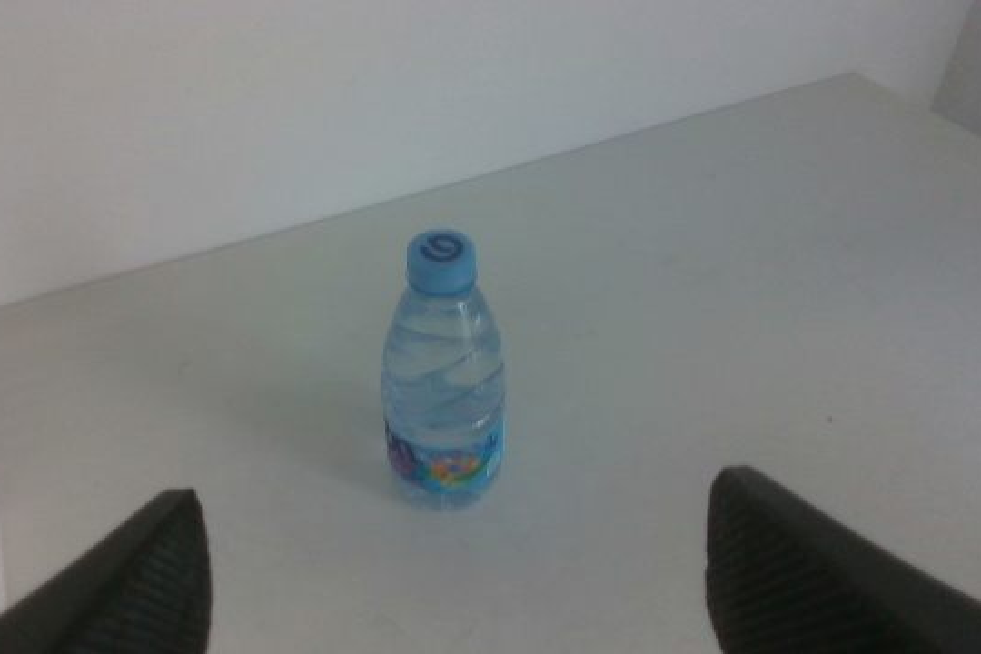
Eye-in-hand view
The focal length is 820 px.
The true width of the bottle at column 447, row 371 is 6 centimeters.
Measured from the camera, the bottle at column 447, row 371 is 40 centimeters away.
